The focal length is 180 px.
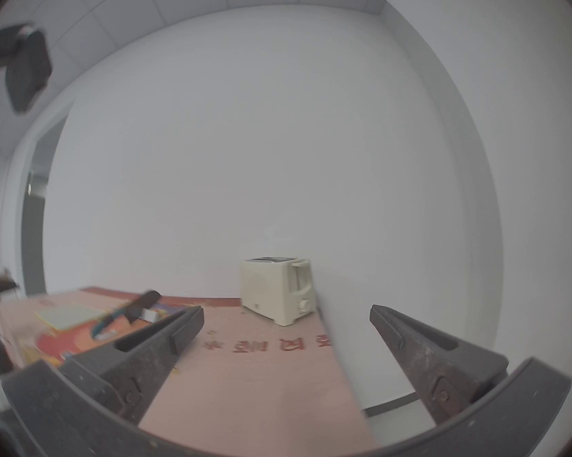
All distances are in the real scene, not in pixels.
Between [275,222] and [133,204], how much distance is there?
70.1 centimetres

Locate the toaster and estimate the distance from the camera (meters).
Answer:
(276, 289), 0.440 meters

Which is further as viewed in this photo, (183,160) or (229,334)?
(183,160)

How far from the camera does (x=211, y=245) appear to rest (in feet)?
2.23

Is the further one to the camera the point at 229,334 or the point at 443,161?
the point at 443,161

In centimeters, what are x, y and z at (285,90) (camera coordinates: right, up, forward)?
(-0.5, 66.4, 71.3)

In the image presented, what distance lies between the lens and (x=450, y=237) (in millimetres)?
663

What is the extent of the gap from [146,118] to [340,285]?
1257 millimetres

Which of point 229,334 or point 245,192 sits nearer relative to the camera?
point 229,334

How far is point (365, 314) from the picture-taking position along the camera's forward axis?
2.154 ft

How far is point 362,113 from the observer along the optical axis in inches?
27.76

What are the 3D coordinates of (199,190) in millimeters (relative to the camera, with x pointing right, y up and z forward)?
(-364, 156, 691)

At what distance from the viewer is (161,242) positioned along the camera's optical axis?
684 mm

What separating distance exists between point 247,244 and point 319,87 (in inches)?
32.22

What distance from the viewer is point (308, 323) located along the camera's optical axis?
41.9 cm

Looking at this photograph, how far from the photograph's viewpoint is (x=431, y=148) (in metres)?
0.69

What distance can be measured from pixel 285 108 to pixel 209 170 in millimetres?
442

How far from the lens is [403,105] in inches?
27.73
